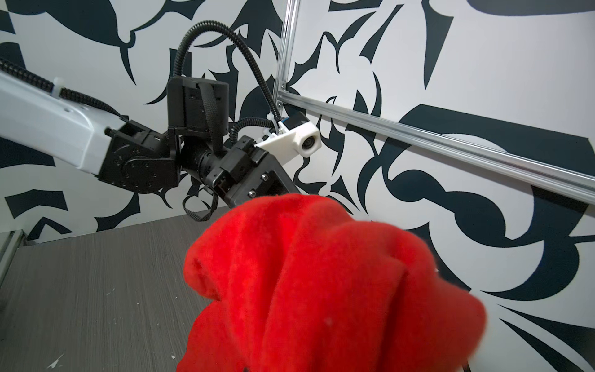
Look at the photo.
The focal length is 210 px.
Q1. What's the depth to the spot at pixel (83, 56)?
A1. Approx. 47.7 centimetres.

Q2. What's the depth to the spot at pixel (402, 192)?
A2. Approx. 50.1 centimetres.

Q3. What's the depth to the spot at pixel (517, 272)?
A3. Approx. 36.1 centimetres.

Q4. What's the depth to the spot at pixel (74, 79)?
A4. Approx. 48.5 centimetres.

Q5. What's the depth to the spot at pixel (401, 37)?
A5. Approx. 45.1 centimetres.

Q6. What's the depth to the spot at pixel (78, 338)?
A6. Approx. 37.4 centimetres.

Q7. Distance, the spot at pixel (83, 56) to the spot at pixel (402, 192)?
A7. Approx. 79.9 centimetres.

